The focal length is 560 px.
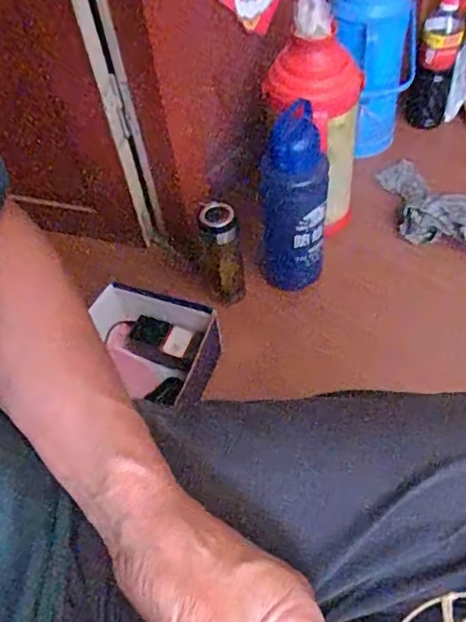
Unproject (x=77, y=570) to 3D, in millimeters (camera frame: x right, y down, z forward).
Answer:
(-91, 151, 320)

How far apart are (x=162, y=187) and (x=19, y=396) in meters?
0.670

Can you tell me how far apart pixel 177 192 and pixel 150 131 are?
11.0 cm

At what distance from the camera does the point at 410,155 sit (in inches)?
45.45

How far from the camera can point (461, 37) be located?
1031 mm

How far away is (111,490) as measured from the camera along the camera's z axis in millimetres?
294

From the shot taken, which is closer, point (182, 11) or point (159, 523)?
point (159, 523)

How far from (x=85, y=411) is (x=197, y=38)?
2.351ft

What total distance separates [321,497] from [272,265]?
0.660 m

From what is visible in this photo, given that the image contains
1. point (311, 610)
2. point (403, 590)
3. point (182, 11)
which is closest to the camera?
point (311, 610)

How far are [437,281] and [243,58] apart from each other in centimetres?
50.1

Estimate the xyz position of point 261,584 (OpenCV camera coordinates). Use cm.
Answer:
(1.4, 13.6, 27.1)

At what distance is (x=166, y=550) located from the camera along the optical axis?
0.271 m

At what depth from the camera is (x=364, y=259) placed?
1006 mm

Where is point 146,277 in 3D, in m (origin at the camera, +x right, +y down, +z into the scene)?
(-0.167, -0.064, 1.075)

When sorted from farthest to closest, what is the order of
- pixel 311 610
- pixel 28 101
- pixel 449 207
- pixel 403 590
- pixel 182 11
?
pixel 449 207 > pixel 28 101 > pixel 182 11 > pixel 403 590 > pixel 311 610

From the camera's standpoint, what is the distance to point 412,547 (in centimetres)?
29.3

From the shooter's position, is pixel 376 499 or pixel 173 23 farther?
pixel 173 23

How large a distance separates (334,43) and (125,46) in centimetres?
29.4

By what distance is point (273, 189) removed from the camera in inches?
33.26

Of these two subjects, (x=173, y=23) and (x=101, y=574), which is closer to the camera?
(x=101, y=574)

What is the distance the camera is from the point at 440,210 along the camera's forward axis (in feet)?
3.259

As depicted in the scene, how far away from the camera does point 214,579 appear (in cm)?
26.6
